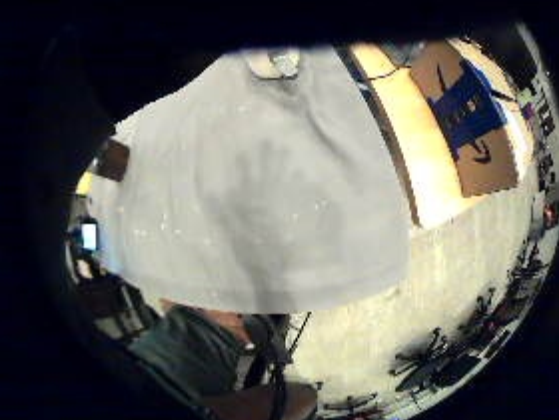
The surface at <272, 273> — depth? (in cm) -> 25.3
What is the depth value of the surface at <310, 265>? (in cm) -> 24.4
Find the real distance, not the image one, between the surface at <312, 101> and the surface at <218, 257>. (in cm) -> 33.8
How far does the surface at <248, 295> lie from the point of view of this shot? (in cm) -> 26.0
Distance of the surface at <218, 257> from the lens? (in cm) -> 26.7
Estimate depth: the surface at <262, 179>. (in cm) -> 25.4
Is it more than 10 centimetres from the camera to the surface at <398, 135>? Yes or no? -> Yes
